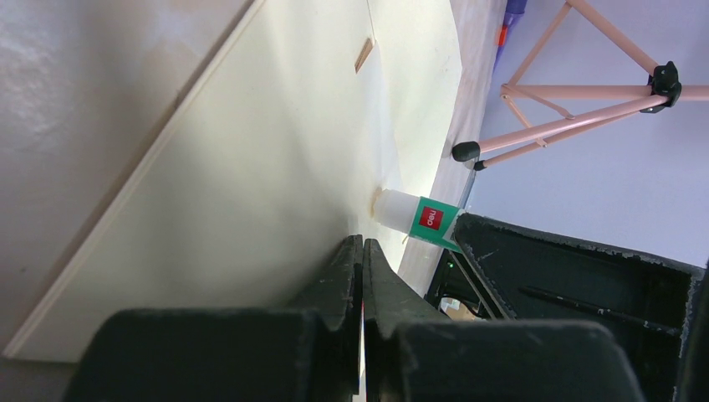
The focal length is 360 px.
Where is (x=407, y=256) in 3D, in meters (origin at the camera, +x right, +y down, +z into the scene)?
(0.039, 0.046, 0.301)

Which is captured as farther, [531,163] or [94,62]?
[531,163]

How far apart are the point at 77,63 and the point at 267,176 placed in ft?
0.151

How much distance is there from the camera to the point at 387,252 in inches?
8.63

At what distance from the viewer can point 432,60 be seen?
0.202 metres

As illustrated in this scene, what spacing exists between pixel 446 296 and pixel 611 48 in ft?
1.559

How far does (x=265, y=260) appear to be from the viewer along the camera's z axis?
96mm

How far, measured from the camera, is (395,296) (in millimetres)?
85

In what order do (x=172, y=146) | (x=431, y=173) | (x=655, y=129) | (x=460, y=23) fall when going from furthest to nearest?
(x=655, y=129) → (x=431, y=173) → (x=460, y=23) → (x=172, y=146)

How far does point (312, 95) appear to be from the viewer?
9.7 centimetres

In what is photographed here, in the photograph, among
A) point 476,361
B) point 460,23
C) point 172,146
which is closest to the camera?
point 476,361

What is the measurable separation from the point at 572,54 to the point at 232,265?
688mm

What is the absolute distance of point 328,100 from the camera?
0.106 meters

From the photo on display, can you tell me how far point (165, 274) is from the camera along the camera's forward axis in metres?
0.066

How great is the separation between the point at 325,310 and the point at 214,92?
4.9 centimetres

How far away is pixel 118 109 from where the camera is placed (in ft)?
0.167

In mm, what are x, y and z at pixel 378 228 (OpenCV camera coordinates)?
(9, 14, 187)

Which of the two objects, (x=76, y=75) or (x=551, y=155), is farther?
(x=551, y=155)

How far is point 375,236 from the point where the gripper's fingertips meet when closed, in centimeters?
3.8

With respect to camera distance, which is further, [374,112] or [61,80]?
[374,112]

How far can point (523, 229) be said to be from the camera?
0.476ft

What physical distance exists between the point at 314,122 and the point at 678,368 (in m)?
0.138

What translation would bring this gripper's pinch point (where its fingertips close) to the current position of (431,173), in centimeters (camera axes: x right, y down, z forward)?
(5.7, -4.1, 14.4)

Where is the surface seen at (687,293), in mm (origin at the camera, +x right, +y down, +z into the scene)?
(110, 31, 121)

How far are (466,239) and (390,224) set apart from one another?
0.118ft

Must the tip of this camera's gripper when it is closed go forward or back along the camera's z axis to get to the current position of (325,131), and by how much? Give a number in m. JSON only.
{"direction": "back", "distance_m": 0.040}

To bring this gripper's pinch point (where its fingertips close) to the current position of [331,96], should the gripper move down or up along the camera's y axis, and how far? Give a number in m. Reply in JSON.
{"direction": "up", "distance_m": 0.050}
